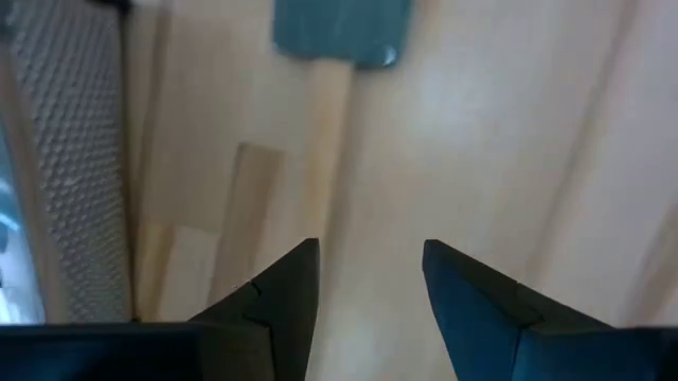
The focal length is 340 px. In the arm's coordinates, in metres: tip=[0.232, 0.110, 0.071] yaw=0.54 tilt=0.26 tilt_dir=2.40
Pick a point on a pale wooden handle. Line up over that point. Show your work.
Pale wooden handle: at (329, 148)
Spot straight below the gripper: (372, 216)
Gap right in the picture ≈ -0.022 m
Gap up in the picture ≈ 0.035 m
Picture right, in the arm's axes = (cos(yaw), sin(yaw)) = (cos(0.54), sin(0.54)) = (0.858, 0.514)
Picture up, in the arm's axes = (-sin(yaw), cos(yaw)) = (-0.514, 0.858)
Move = gap right × picture right + gap up × picture up = -0.022 × (0.858, 0.514) + 0.035 × (-0.514, 0.858) = (-0.037, 0.019) m
Goal = tip + move = (0.232, 0.110) + (-0.037, 0.019) = (0.195, 0.129) m
Distance to move = √((-0.037)² + 0.019²) = 0.042 m
Lined up before the move (within 0.02 m)? 0.042 ≥ 0.02, so no
